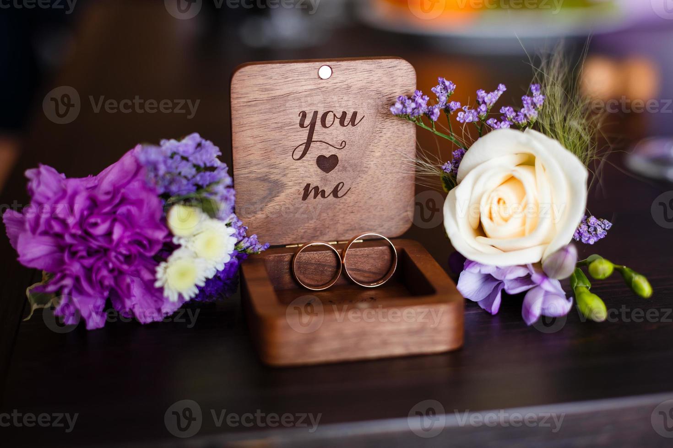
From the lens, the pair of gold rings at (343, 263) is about 0.36 metres away.
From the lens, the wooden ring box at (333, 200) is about 0.36 metres away.
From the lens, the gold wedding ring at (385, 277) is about 0.36 metres away.
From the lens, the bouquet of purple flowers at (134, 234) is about 0.32 metres away.
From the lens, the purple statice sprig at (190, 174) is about 0.32 metres away.
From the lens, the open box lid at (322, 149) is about 0.36 metres away.
